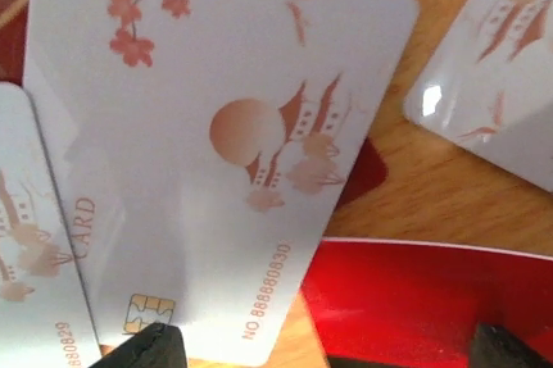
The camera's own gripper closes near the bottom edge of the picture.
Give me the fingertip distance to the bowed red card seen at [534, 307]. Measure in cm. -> 4.1 cm
